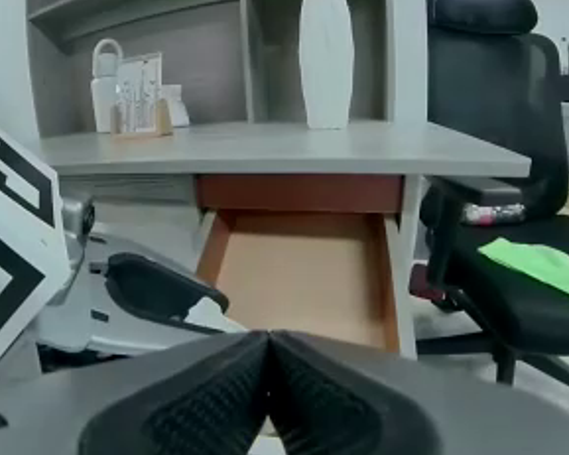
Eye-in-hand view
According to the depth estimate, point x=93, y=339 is 4.5 inches from the camera.
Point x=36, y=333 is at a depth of 4.0 inches.
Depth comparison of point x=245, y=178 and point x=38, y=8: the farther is point x=38, y=8.
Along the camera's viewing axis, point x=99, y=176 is 12.0 inches out.
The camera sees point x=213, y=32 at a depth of 22.6 inches.
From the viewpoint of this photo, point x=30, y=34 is 20.7 inches away.
